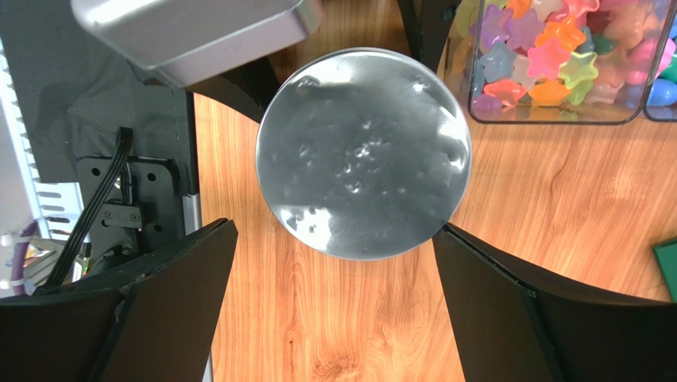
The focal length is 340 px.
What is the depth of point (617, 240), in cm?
24.7
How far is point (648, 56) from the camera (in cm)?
15.4
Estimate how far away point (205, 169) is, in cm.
24.6
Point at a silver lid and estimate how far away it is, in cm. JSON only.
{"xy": [365, 155], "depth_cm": 13.2}
